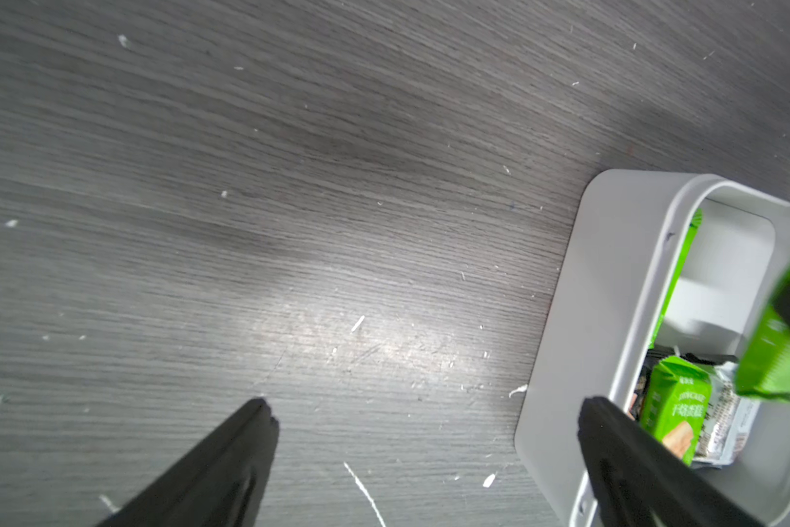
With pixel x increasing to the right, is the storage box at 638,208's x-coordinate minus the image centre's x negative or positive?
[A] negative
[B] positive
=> [B] positive
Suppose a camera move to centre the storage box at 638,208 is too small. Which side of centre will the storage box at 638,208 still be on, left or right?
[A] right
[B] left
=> [A] right
